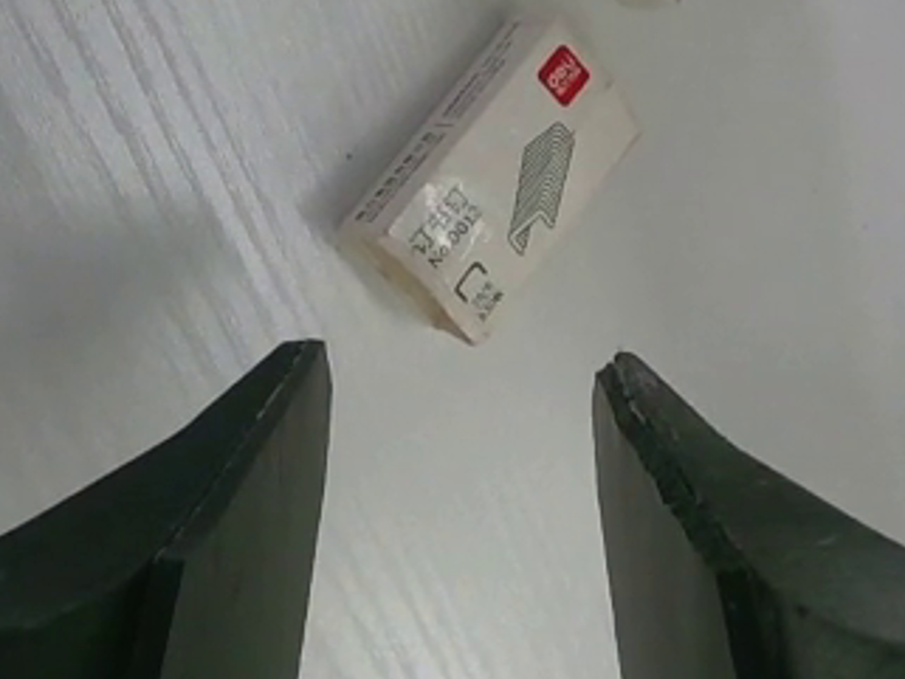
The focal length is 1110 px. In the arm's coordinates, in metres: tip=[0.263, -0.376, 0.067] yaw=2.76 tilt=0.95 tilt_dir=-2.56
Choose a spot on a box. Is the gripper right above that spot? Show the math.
Box: at (500, 173)
Where the gripper would land: (281, 321)
Error right in the picture ≈ 0.034 m
Error up in the picture ≈ 0.025 m
Picture right, in the arm's axes = (cos(yaw), sin(yaw)) = (cos(2.76), sin(2.76)) = (-0.928, 0.372)
Picture up, in the arm's axes = (-sin(yaw), cos(yaw)) = (-0.372, -0.928)
Move = error right × picture right + error up × picture up = 0.034 × (-0.928, 0.372) + 0.025 × (-0.372, -0.928) = (-0.041, -0.011) m
Target = tip + move = (0.263, -0.376) + (-0.041, -0.011) = (0.222, -0.387) m
Length of the move = √((-0.041)² + (-0.011)²) = 0.042 m
Lined up (within 0.02 m)? 0.042 ≥ 0.02, so no
